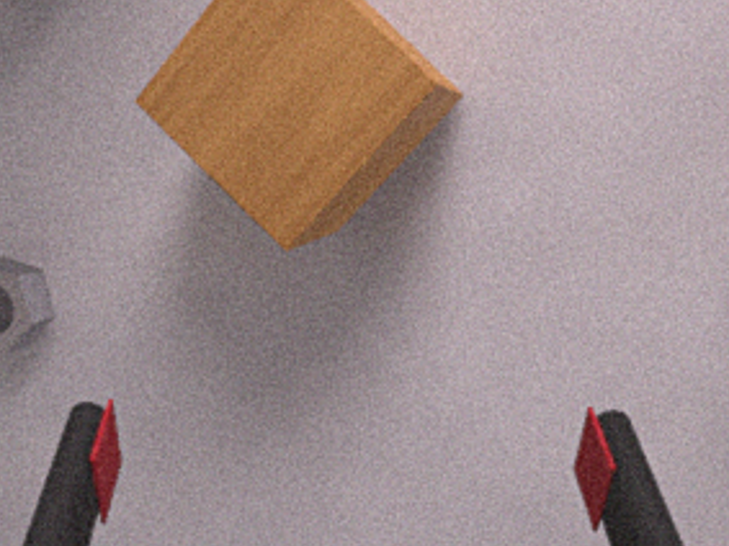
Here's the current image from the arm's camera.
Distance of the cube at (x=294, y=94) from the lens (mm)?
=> 199
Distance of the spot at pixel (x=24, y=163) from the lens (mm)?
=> 272
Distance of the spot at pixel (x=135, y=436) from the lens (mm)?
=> 277
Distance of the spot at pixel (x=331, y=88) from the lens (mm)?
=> 197
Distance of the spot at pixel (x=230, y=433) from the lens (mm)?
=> 269
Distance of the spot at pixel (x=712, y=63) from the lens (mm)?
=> 227
